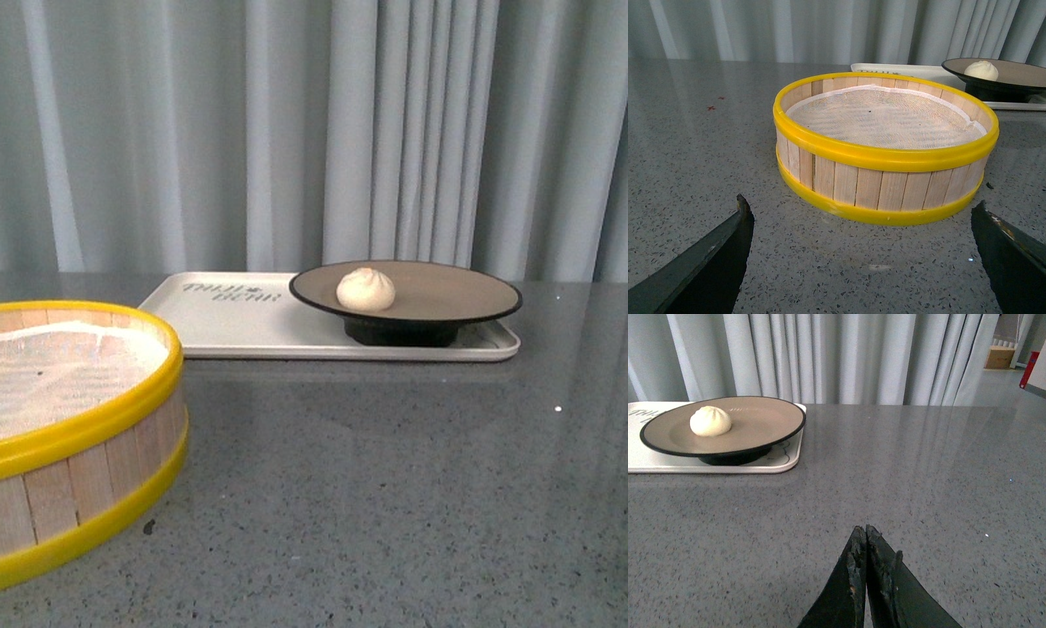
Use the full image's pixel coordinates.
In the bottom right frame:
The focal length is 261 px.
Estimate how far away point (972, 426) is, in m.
0.529
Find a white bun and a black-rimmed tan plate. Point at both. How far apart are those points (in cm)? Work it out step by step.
White bun: pixel (711, 421), depth ≈ 38.8 cm
Black-rimmed tan plate: pixel (758, 422), depth ≈ 45.3 cm
Difference in the image plane ≈ 5.2 cm
Depth difference = 45.3 − 38.8 = 6.5 cm
Straight-line distance = √(difference in the image plane² + depth difference²) = √(5.2² + 6.5²) = 8.3 cm
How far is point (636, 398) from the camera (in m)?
0.622
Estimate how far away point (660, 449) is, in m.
0.311
